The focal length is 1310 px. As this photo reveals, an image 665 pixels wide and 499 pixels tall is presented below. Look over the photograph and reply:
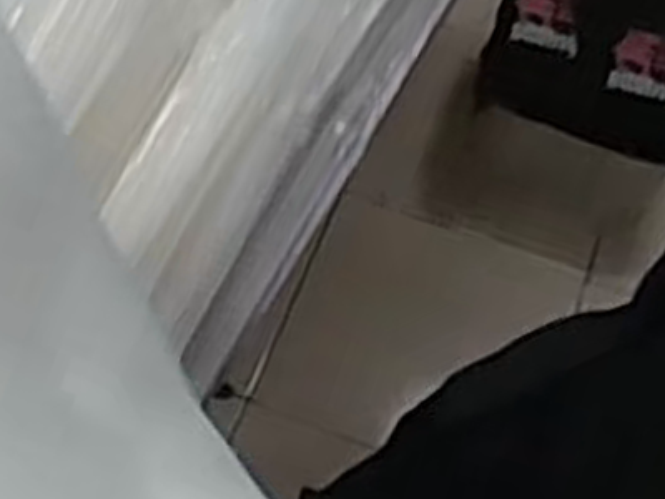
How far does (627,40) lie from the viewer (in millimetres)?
1522

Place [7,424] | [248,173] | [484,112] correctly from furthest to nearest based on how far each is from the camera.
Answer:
[484,112] → [248,173] → [7,424]

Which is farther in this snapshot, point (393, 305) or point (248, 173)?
point (393, 305)

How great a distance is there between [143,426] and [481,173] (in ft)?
4.084

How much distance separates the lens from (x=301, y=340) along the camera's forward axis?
5.250ft

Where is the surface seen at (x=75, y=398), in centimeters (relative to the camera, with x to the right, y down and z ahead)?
(-6.4, 3.7, 32.2)

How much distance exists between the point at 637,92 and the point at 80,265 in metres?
1.251

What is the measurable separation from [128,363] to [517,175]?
4.077 ft

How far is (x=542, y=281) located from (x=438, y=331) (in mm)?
137

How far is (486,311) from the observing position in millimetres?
1607

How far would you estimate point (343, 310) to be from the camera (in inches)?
63.07

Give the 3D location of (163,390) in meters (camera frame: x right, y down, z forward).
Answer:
(-0.044, 0.036, 0.337)

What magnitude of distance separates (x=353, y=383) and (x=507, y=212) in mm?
277

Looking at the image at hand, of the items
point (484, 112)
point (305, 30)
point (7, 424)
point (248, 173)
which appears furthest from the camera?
point (484, 112)

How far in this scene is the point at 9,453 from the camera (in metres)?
0.306

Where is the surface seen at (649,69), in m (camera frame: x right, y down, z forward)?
(0.352, -0.201, 1.508)

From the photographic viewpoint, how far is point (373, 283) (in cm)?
159.6

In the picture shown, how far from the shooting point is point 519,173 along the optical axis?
1541 millimetres

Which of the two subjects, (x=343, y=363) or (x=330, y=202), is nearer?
(x=330, y=202)

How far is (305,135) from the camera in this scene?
0.552 m

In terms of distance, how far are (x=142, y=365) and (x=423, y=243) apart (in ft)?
4.134

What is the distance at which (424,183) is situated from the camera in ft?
5.110
